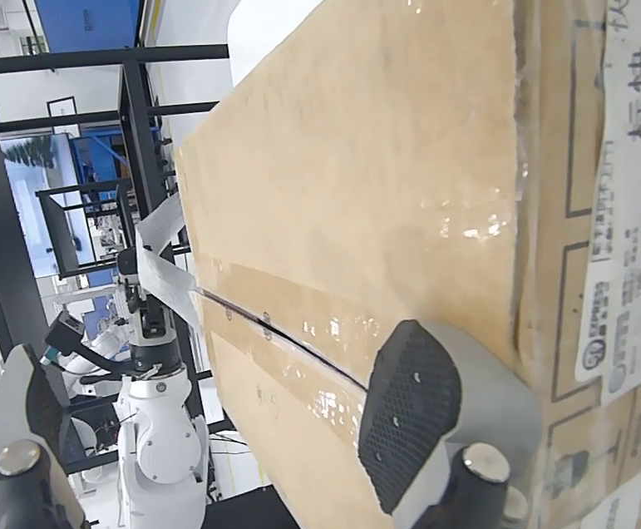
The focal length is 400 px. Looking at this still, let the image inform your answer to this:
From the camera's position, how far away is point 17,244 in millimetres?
834

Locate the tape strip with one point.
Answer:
(293,313)

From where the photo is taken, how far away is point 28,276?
0.86 metres

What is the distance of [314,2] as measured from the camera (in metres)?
0.42

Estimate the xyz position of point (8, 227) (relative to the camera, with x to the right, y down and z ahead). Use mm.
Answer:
(-699, -81, 810)

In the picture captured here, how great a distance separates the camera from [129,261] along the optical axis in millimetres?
477

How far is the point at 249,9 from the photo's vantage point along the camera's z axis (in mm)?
562

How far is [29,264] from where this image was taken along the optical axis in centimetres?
89.8

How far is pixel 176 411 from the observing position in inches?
17.48

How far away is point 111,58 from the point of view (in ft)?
2.30

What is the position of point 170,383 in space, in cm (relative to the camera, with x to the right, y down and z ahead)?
(-17.9, 14.6, 44.5)
